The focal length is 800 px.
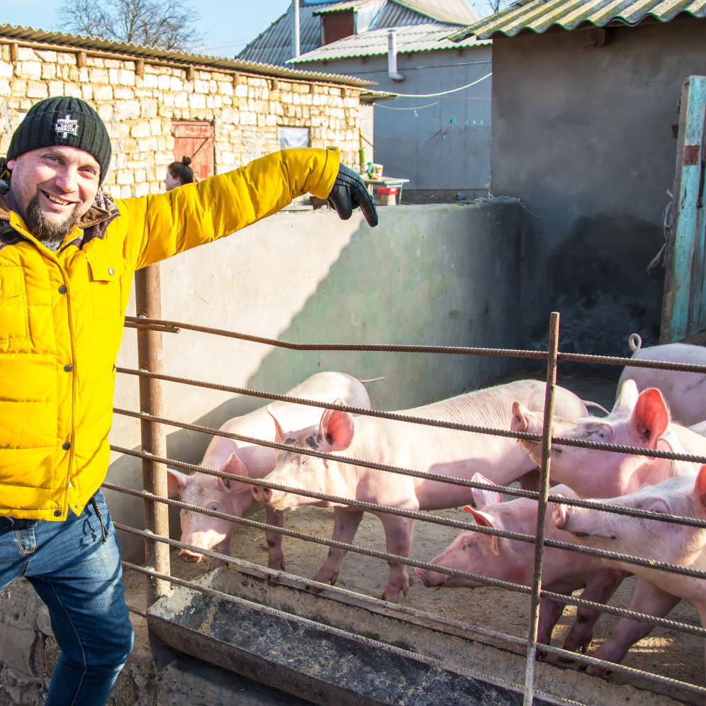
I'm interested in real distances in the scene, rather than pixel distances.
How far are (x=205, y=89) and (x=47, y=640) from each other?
33.7 feet

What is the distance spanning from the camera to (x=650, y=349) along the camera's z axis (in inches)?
180

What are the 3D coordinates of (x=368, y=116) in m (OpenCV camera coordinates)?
(0.34, -5.28, 17.92)

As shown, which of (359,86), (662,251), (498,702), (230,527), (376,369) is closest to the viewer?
(498,702)

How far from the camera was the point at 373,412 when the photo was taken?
7.63ft

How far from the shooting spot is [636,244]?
687 centimetres

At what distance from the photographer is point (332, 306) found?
5.16 m

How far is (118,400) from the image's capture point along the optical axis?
363 cm

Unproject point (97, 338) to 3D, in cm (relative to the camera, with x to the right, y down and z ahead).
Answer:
(-64, -4, 200)

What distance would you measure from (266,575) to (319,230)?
2.24 m

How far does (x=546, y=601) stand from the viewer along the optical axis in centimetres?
299

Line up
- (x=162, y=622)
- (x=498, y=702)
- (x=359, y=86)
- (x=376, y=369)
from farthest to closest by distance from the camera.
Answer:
(x=359, y=86), (x=376, y=369), (x=162, y=622), (x=498, y=702)

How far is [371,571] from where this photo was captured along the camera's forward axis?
3846 mm

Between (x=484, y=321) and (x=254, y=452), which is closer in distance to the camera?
(x=254, y=452)

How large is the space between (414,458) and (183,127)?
917cm

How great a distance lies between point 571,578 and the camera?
2986 millimetres

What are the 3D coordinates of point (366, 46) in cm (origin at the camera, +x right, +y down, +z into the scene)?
(35, -816, 2131)

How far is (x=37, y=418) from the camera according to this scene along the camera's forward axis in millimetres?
1879

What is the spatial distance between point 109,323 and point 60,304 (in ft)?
0.57

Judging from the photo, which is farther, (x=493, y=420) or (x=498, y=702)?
(x=493, y=420)

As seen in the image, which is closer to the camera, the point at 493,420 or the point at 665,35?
the point at 493,420

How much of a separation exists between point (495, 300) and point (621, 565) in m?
5.01

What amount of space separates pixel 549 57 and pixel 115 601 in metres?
6.20
